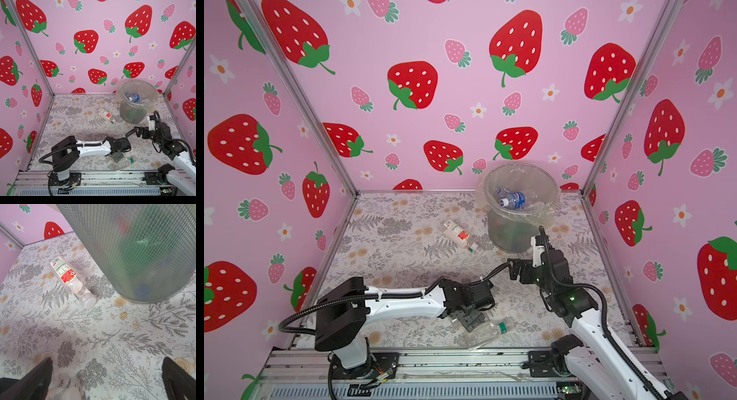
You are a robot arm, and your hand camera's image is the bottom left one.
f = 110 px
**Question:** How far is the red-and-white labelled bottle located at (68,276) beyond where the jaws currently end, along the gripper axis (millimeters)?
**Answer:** 263

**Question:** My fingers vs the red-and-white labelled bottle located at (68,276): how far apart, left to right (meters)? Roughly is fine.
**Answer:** 0.11 to the left

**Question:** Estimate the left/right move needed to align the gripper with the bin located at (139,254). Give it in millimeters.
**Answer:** 45 to the right

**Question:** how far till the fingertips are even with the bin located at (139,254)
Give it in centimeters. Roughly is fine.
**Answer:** 10

